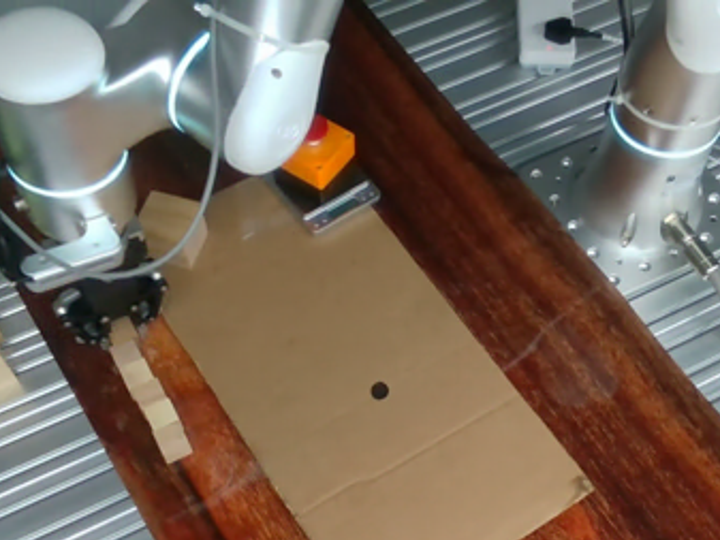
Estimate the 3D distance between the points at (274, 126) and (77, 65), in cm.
15.4
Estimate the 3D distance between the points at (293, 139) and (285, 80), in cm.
6.5
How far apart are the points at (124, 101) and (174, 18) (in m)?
0.08
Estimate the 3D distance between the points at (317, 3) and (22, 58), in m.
0.22
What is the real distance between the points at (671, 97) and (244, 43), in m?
0.46
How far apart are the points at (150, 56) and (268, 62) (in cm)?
9.4
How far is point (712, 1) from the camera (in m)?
0.89
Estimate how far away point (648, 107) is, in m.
1.03
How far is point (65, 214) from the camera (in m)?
0.85
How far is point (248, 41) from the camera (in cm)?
76.1
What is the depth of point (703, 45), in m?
0.94
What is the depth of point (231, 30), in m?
0.77
